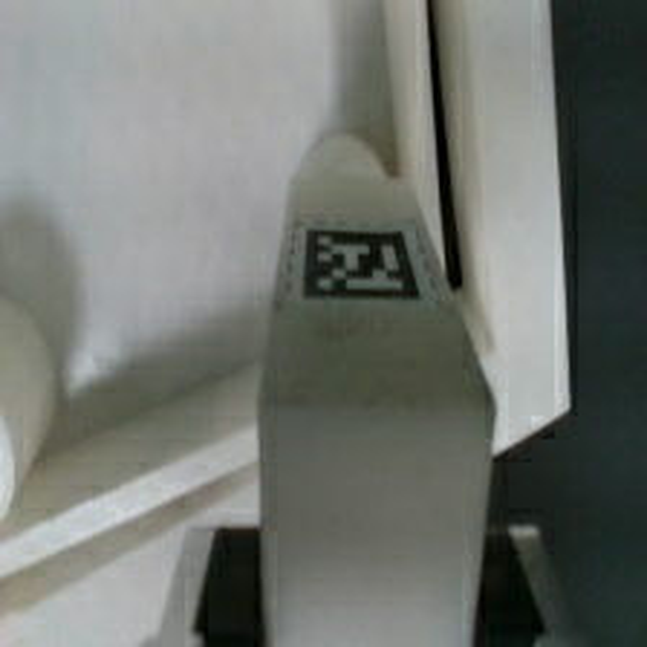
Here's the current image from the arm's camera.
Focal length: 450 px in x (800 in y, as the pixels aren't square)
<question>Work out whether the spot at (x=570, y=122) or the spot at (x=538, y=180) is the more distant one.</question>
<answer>The spot at (x=570, y=122) is more distant.</answer>
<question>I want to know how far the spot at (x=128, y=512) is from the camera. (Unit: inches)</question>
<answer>5.1 in.</answer>
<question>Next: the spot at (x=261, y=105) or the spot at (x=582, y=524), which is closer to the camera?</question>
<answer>The closer one is the spot at (x=261, y=105).</answer>
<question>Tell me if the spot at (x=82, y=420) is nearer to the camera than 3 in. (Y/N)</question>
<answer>N.</answer>
